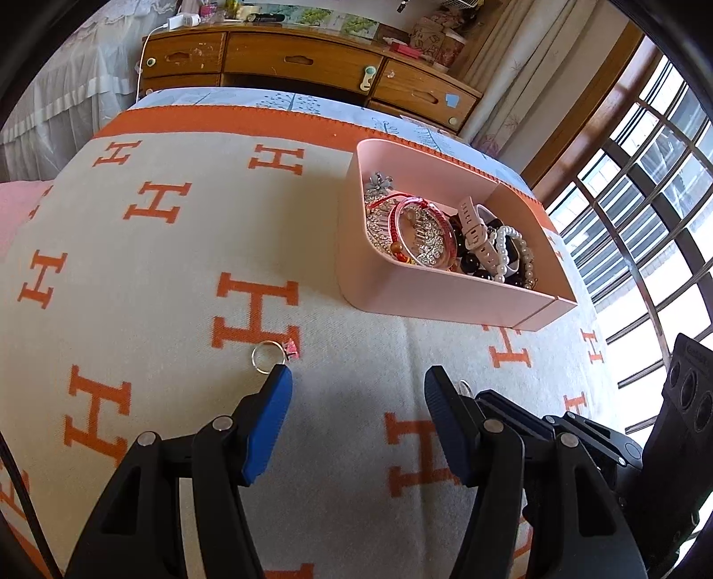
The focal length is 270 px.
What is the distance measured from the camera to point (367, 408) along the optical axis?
0.130 metres

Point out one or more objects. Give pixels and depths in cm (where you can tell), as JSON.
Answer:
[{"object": "pink stone", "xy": [268, 354], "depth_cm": 12.8}, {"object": "barred window", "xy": [646, 214]}, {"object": "wooden dresser", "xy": [303, 63]}, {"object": "pink box", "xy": [428, 296], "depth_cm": 14.4}, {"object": "pale pink watch", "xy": [479, 232], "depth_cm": 18.2}]

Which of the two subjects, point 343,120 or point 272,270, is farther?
point 343,120

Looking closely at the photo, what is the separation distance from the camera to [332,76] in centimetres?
62.7

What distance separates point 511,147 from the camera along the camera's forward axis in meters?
0.723

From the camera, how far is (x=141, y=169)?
15.9 cm

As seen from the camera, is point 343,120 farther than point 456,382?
Yes

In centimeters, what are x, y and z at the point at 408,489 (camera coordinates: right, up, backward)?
(2.7, -9.4, -11.3)

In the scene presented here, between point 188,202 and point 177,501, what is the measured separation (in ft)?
0.584

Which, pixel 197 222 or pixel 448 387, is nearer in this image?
pixel 448 387

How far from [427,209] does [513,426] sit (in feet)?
0.516

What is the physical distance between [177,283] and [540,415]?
258 mm

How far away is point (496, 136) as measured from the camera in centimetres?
73.5

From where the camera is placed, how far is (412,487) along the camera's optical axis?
0.373ft

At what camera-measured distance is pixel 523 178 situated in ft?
2.248

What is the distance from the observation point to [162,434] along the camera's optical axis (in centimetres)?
9.2

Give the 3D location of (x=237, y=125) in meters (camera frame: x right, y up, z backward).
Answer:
(-0.121, 0.183, -0.220)

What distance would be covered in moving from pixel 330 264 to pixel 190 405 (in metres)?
0.113
